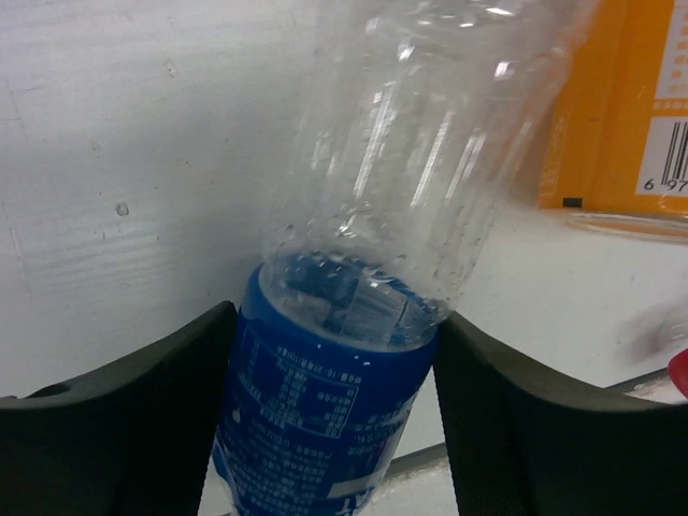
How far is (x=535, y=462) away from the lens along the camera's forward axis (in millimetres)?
65

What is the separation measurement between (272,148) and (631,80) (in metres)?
0.105

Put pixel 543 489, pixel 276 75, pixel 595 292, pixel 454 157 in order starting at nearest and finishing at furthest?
pixel 543 489 < pixel 276 75 < pixel 454 157 < pixel 595 292

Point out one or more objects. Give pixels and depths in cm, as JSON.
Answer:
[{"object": "blue-labelled bottle", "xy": [323, 409], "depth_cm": 10.6}]

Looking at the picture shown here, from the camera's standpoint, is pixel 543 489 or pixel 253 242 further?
pixel 253 242

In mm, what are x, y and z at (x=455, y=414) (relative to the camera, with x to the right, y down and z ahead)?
(29, 42, 114)

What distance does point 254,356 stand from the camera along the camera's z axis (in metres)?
0.112

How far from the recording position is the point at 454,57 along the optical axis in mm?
143

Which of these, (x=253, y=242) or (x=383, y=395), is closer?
(x=383, y=395)

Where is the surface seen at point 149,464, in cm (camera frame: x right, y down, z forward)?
(-4.2, 4.2, 8.6)

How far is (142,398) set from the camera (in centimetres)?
8.3

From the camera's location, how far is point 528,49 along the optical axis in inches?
5.83

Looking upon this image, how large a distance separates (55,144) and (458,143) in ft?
0.431

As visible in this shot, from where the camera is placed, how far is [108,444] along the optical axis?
0.233 ft

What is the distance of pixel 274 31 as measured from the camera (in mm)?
127

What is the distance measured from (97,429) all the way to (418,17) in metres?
0.141

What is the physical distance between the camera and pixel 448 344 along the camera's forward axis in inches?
4.71

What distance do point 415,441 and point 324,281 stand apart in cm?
12.3
